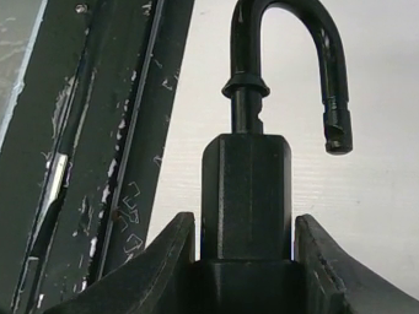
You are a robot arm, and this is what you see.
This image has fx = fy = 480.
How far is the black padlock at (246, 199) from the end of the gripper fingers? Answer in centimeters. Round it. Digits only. 4
